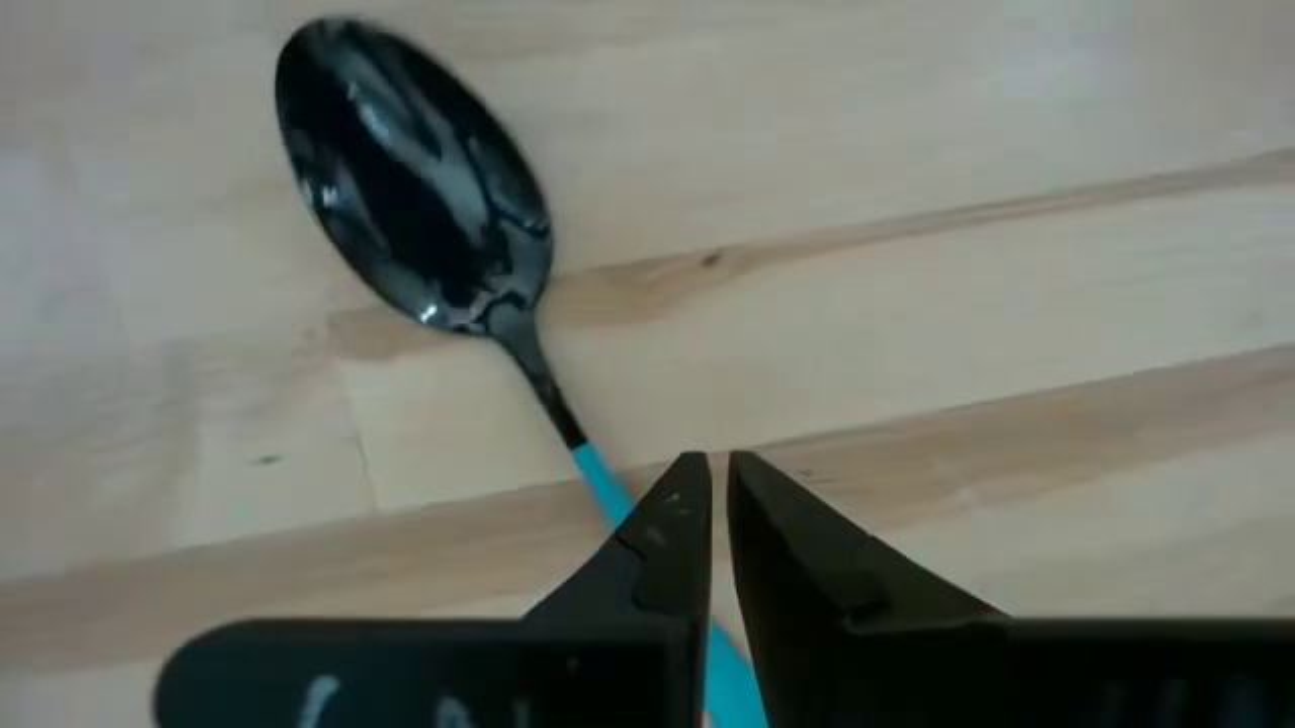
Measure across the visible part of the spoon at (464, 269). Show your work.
Physical size ~ 4.0 cm
Edges: (415, 319), (541, 193)
Size in the image = sqrt((541 - 415)**2 + (319 - 193)**2) = 178 px
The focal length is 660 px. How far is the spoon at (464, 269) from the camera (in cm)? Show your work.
Distance from the camera = focal length * physical size / size in the image = 660 * 4.0 / 178 = 14.8 cm
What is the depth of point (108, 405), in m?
0.151
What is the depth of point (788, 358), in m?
0.163
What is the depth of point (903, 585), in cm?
6.1
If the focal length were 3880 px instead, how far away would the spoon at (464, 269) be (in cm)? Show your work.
Distance from the camera = focal length * physical size / size in the image = 3880 * 4.0 / 178 = 87.2 cm
